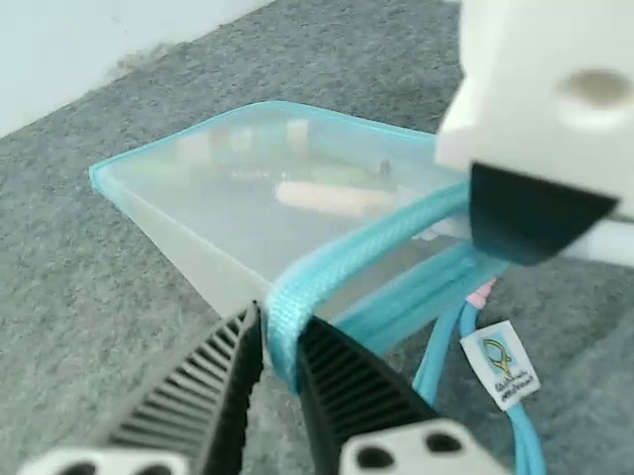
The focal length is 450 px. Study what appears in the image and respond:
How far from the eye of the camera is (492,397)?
0.168 metres

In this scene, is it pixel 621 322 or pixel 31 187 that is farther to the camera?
pixel 31 187

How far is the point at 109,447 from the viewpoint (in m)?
0.074

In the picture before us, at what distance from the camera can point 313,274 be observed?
0.375ft

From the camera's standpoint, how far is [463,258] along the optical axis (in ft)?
0.462

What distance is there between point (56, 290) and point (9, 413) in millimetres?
65

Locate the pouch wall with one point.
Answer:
[333,195]

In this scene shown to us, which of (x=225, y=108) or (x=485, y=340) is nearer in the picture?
(x=485, y=340)

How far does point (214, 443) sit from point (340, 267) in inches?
2.09

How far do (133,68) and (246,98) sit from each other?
11.1cm

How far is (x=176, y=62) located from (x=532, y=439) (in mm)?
333

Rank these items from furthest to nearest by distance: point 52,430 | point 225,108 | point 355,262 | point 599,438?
point 225,108, point 52,430, point 599,438, point 355,262

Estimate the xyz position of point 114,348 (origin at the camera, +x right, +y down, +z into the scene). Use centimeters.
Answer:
(-9.8, 5.2, 21.7)

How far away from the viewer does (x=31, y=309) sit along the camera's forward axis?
243mm

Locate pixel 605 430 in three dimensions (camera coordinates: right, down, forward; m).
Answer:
(0.100, 0.066, 0.155)

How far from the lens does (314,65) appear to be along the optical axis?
0.302 meters

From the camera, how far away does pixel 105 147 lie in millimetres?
307

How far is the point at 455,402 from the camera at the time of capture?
0.170 m
